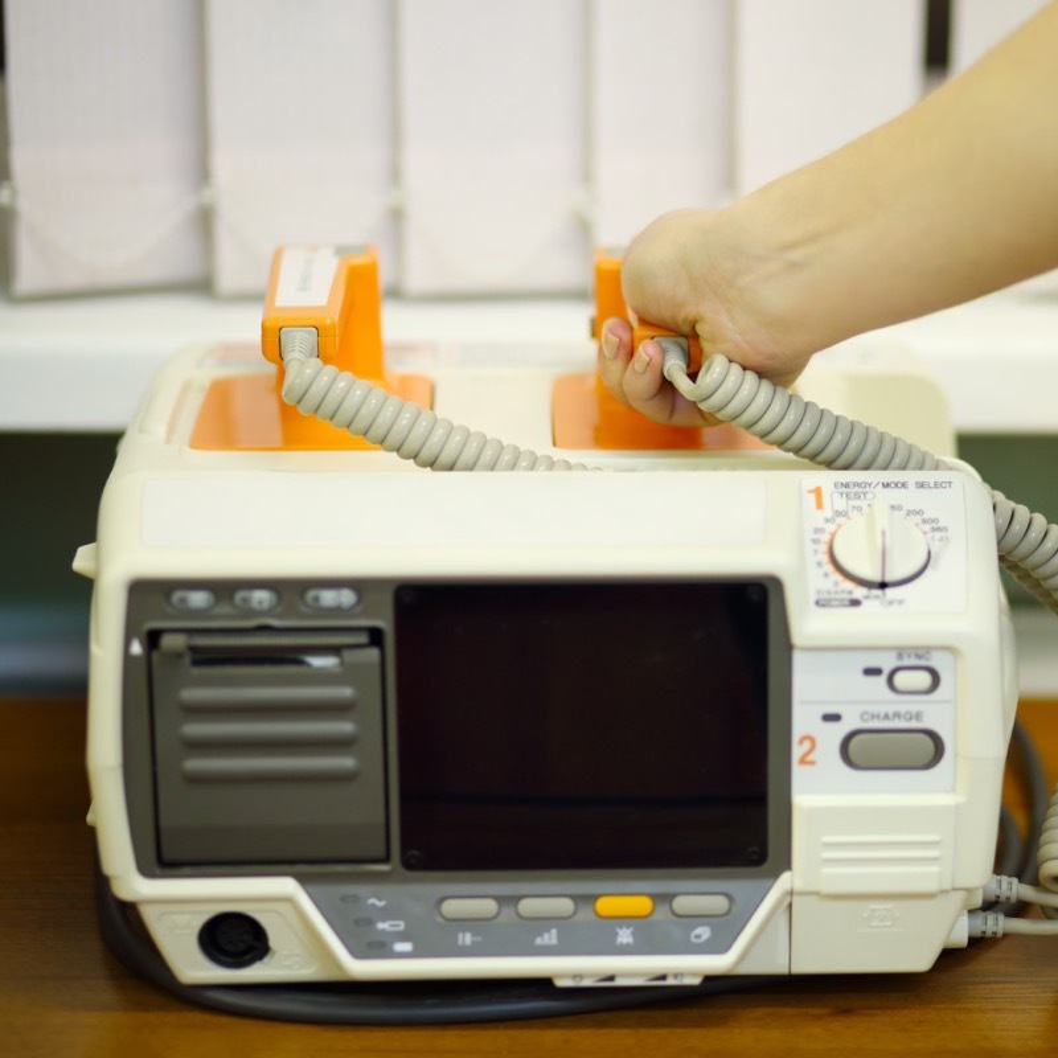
would the black cable at [491, 992] be more than 22 millimeters across
Answer yes or no.
Answer: no
the display screen at [582, 726] how wide
I need it in millimeters. Tell me briefly.
Answer: About 123 millimeters across.
What's the real length of the row of buttons at [601, 906], longest dimension in millimeters? Tell me briefly.
Answer: Around 98 millimeters long.
